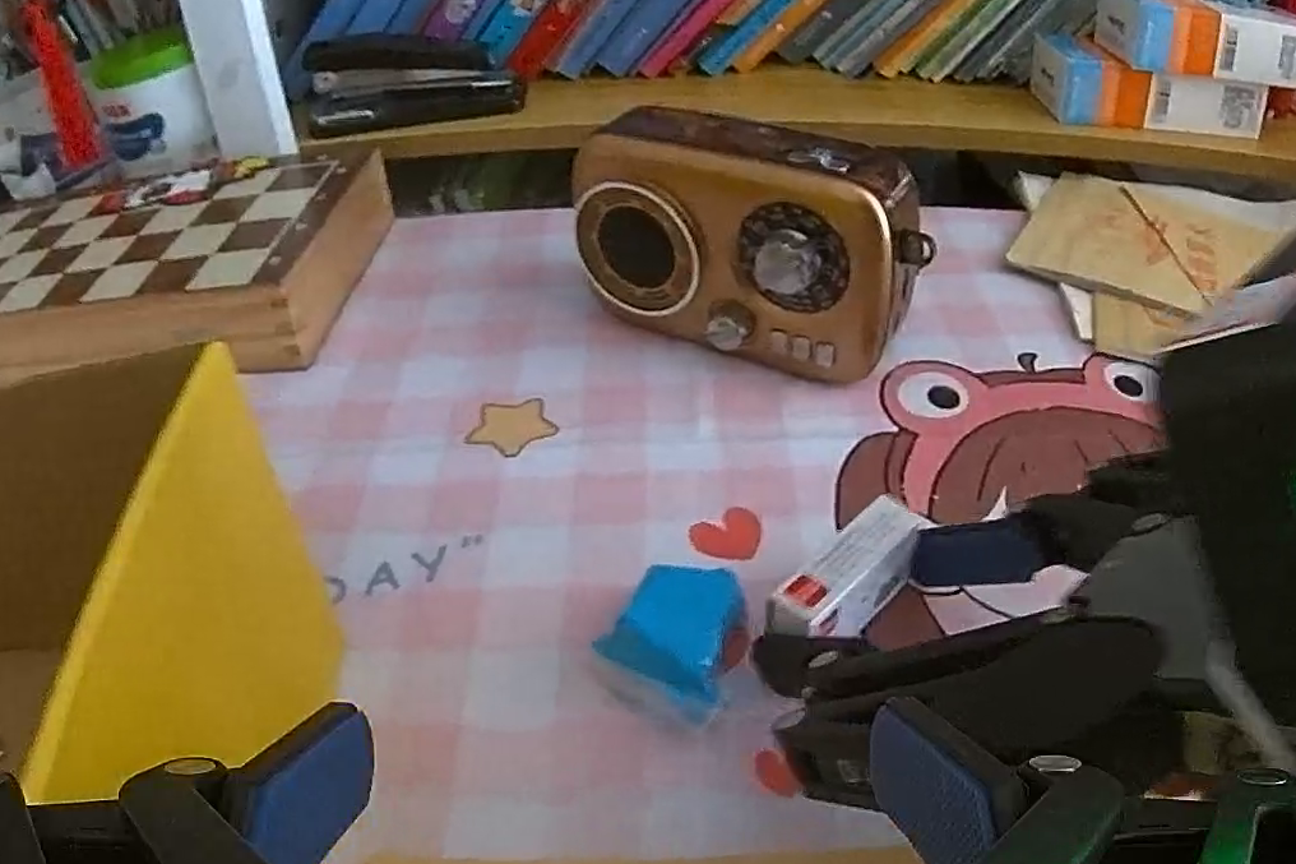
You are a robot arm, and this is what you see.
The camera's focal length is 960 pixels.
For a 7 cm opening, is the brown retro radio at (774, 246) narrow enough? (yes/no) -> No
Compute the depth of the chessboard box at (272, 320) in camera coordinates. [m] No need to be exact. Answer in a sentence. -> In this image, the depth of the chessboard box at (272, 320) is roughly 0.39 m.
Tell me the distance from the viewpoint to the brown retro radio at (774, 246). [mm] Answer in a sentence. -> In this image, the depth of the brown retro radio at (774, 246) is roughly 339 mm.
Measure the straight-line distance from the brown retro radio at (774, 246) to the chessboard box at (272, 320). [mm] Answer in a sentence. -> distance from the brown retro radio at (774, 246) to the chessboard box at (272, 320) is roughly 215 mm
